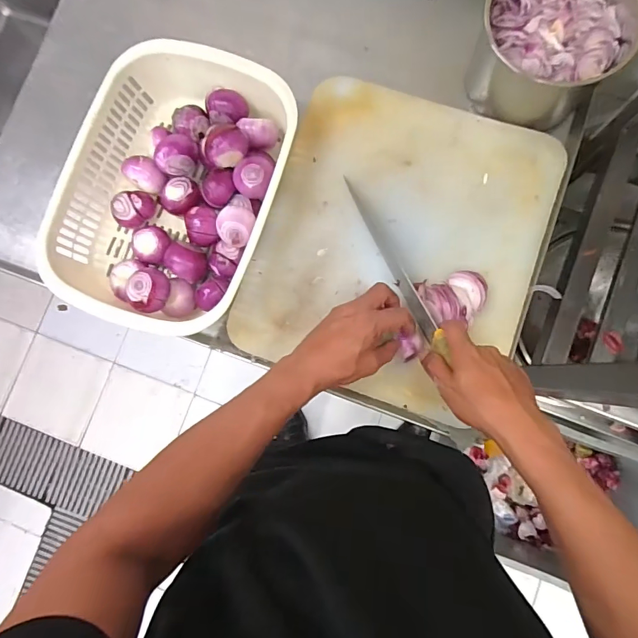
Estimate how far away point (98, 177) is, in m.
0.502
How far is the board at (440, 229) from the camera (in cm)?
55.5
